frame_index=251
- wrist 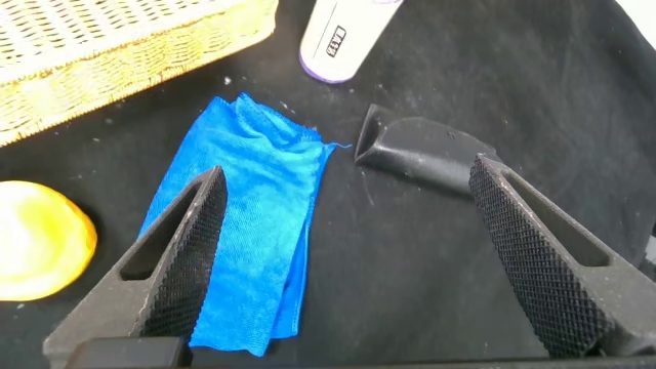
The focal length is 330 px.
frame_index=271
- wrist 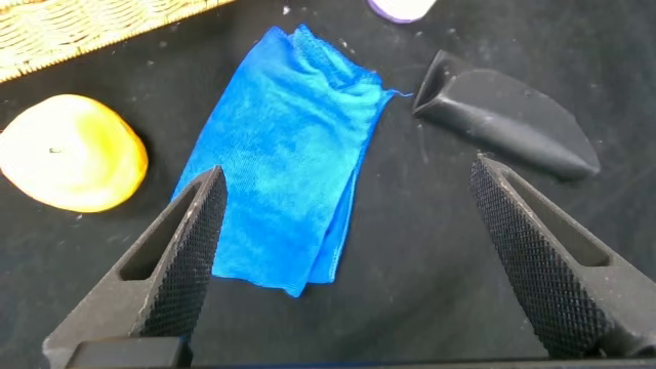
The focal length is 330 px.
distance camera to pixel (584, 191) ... 33.1 cm
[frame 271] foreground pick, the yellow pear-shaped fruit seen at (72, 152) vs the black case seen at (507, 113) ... the yellow pear-shaped fruit
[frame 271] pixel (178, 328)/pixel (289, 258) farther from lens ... pixel (289, 258)
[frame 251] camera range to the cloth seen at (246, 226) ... 24.3 cm
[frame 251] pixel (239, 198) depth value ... 24.7 cm
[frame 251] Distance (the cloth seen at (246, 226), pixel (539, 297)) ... 19.2 cm
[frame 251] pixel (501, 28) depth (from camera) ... 47.1 cm
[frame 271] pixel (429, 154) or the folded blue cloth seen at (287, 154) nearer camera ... the folded blue cloth seen at (287, 154)
